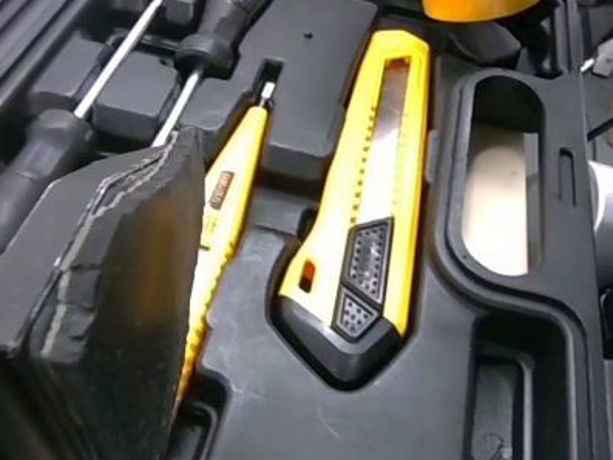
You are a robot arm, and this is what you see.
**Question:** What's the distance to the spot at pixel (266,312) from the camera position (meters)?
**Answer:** 0.157 m

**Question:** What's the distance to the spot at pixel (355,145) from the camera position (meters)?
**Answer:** 0.192 m

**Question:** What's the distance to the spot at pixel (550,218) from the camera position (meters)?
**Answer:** 0.173 m

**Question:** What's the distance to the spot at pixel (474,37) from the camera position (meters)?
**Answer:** 0.225 m

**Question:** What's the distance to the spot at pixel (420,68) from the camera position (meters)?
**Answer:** 0.219 m

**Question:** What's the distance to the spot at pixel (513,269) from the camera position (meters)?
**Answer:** 0.184 m

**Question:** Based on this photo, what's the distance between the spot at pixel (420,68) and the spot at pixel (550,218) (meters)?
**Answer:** 0.079 m

